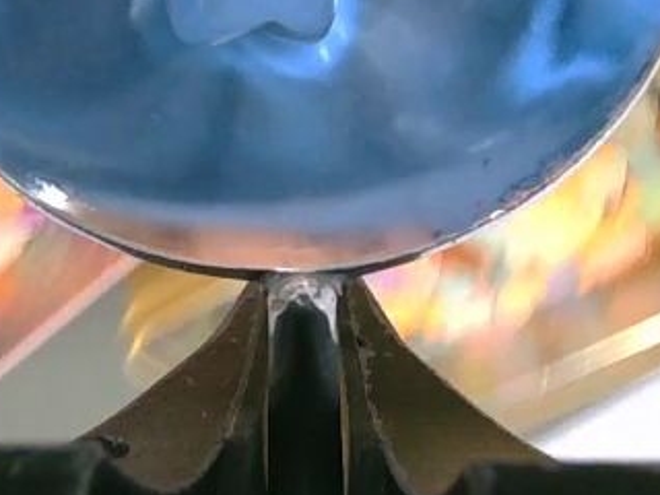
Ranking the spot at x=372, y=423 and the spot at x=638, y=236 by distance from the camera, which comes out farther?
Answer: spot at x=638, y=236
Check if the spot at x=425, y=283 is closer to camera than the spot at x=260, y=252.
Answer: No.
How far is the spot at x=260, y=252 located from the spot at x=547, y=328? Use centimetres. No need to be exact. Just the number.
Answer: 27
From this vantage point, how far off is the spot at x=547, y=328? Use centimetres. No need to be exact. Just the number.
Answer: 37
